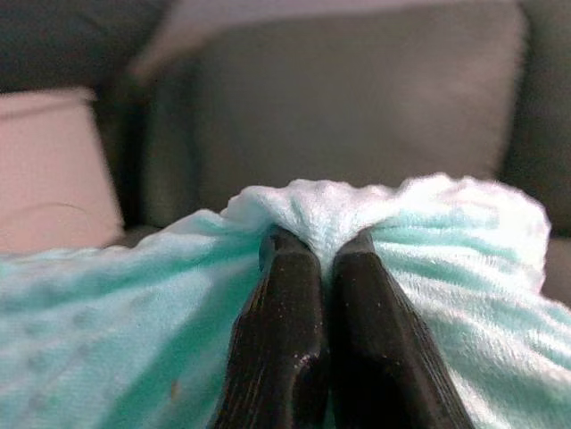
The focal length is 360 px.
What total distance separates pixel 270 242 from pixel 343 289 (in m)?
0.02

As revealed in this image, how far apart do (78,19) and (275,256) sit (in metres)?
0.59

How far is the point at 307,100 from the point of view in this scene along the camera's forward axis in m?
0.52

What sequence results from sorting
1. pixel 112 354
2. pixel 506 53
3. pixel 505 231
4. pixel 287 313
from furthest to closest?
pixel 506 53 → pixel 505 231 → pixel 112 354 → pixel 287 313

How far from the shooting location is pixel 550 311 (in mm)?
89

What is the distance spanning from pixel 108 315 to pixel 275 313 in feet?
0.22

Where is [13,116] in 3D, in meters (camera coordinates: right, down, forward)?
(-0.398, -0.138, 0.519)

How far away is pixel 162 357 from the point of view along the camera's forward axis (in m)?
0.09

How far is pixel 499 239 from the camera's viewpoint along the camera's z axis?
0.392 ft

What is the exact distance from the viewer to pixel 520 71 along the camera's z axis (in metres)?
0.50

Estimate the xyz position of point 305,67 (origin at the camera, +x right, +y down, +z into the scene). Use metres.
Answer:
(0.030, -0.211, 0.524)

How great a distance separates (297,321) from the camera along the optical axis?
0.06m

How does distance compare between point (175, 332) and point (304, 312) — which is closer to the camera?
point (304, 312)

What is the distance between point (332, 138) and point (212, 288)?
17.16 inches

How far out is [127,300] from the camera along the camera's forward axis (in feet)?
0.35

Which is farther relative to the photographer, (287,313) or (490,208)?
(490,208)

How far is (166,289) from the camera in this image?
108 mm

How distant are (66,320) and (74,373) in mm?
21

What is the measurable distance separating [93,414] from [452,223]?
0.12 metres

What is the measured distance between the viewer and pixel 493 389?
0.237 feet

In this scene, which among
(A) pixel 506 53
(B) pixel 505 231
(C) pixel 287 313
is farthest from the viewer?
(A) pixel 506 53

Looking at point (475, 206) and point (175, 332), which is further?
point (475, 206)

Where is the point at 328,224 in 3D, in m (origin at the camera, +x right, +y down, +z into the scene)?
(0.011, 0.003, 0.087)
